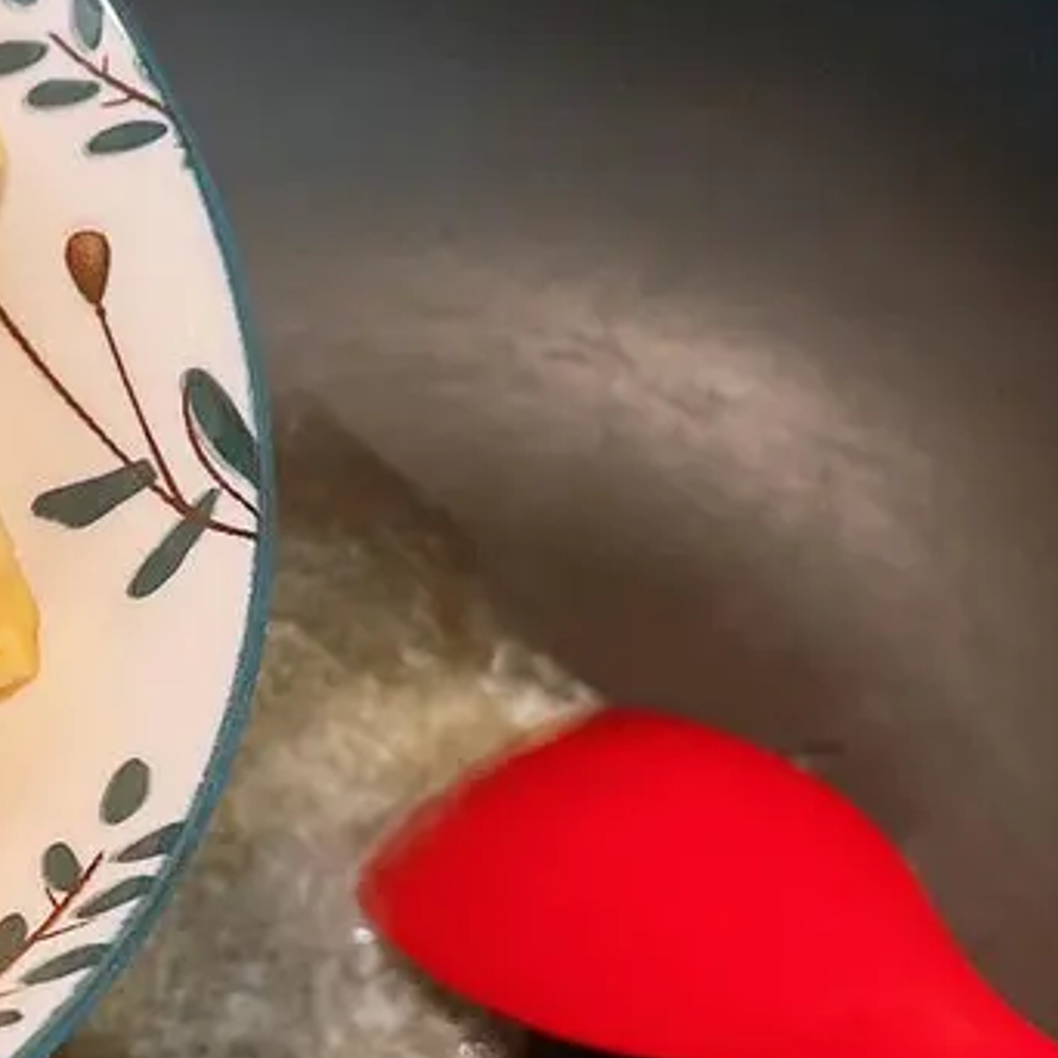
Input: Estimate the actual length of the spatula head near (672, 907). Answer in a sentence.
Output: Measured along its longest side, the spatula head near (672, 907) is about 7.5cm.
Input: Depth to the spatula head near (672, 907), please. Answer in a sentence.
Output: The camera's distance to the spatula head near (672, 907) comes out to 44.1cm.
